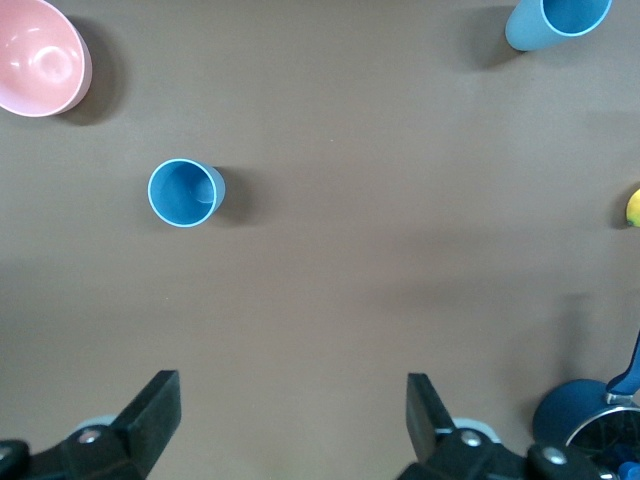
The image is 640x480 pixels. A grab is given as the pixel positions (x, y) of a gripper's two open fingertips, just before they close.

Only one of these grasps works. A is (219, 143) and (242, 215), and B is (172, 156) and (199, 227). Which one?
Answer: B

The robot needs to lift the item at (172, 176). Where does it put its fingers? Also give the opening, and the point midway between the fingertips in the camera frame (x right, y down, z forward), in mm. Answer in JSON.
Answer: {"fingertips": [[177, 154], [202, 226]], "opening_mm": 90, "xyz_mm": [-160, -61, 468]}

